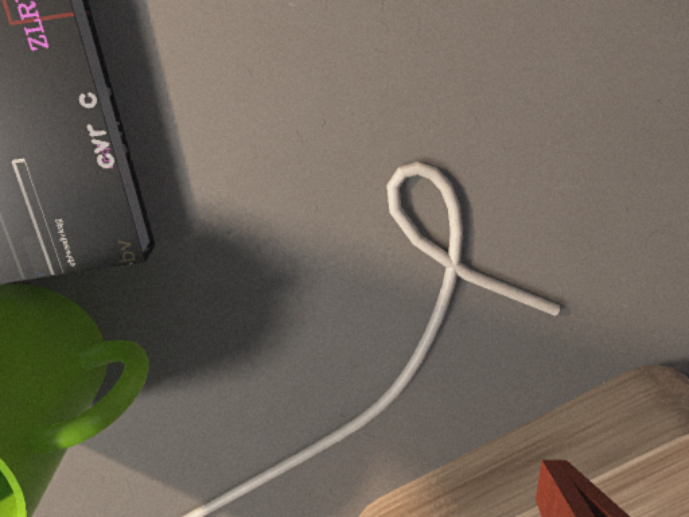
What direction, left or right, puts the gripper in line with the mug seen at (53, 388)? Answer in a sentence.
Measured against the claw, the mug seen at (53, 388) lies left.

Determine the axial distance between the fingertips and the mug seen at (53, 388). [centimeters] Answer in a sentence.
In the pointing direction, the distance still to close between the jaws and the mug seen at (53, 388) is 14.3 cm.

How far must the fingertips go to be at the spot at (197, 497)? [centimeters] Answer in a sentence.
From the end effector fingertips to the spot at (197, 497) it is 28.3 cm.

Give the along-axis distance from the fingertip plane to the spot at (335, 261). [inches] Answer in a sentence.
The along-axis distance from the fingertips to the spot at (335, 261) works out to 8.0 in.

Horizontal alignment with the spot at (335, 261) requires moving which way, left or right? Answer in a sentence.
The spot at (335, 261) is positioned to the gripper's right.

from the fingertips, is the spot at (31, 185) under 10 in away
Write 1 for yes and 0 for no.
1

